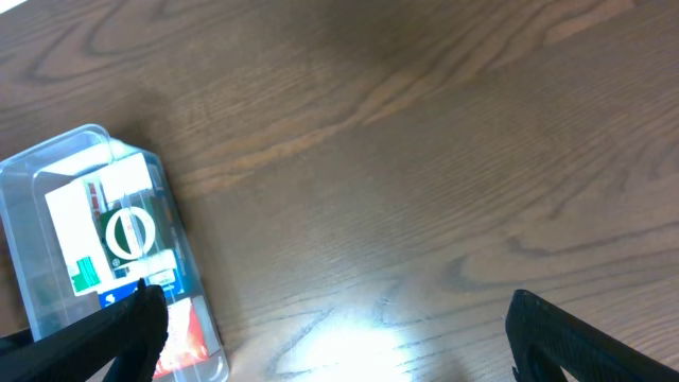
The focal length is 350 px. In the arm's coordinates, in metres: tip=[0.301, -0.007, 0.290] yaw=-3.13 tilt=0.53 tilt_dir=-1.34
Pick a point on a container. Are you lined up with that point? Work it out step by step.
Container: pixel (96, 232)
Where the gripper would land: (371, 243)
Offset right in the image ≈ -0.299 m
Offset up in the image ≈ 0.009 m
Image right, in the arm's axes = (cos(yaw), sin(yaw)) = (cos(-3.13), sin(-3.13)) = (-1.000, -0.012)
Image up, in the arm's axes = (-sin(yaw), cos(yaw)) = (0.012, -1.000)
Move = offset right × image right + offset up × image up = -0.299 × (-1.000, -0.012) + 0.009 × (0.012, -1.000) = (0.299, -0.005) m
New position = tip + move = (0.301, -0.007) + (0.299, -0.005) = (0.600, -0.012) m
Distance to move = √(0.299² + (-0.005)²) = 0.299 m
Lined up (within 0.02 m)? 0.299 ≥ 0.02, so no
